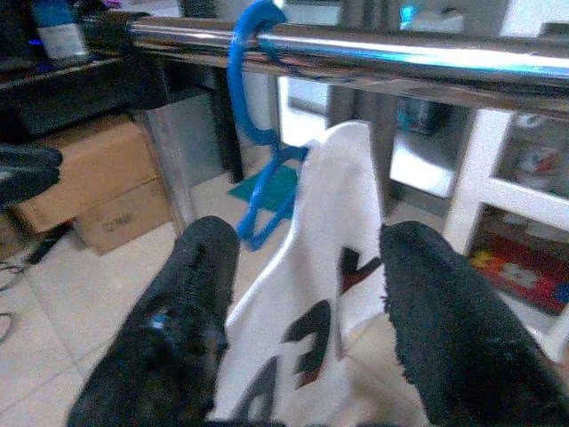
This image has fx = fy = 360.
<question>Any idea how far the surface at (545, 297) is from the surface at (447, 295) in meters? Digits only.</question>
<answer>1.113</answer>
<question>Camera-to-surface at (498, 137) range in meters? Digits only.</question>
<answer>0.749</answer>
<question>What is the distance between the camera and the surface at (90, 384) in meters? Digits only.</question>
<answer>0.056</answer>
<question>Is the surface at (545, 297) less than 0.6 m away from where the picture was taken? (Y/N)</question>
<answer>N</answer>
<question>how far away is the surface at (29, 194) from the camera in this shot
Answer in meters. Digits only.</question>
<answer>0.217</answer>
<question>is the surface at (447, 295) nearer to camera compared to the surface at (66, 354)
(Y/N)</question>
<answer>Y</answer>
